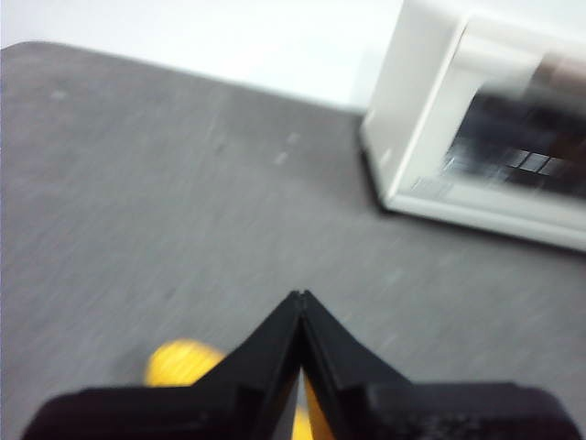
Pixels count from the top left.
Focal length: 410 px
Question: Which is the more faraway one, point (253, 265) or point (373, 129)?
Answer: Point (373, 129)

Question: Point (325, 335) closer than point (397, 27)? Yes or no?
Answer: Yes

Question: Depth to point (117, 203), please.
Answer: 0.374 m

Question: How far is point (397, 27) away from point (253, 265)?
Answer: 0.364 m

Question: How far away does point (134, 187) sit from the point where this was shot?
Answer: 0.401 m

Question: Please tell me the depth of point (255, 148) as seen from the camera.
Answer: 0.537 m

